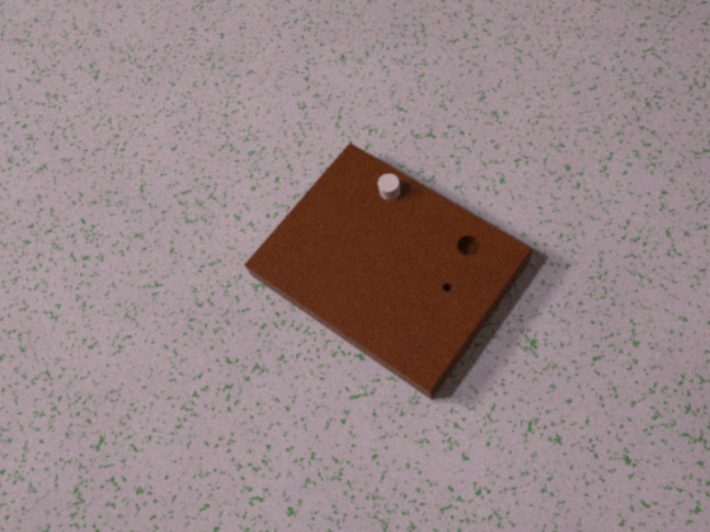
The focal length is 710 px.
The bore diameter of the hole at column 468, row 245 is 1.0cm.
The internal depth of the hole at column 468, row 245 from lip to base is 0.7cm.
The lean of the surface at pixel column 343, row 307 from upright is 90 degrees.
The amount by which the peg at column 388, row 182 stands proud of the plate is 0.8cm.
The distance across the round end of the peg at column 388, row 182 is 0.9cm.
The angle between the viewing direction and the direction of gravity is 26 degrees.
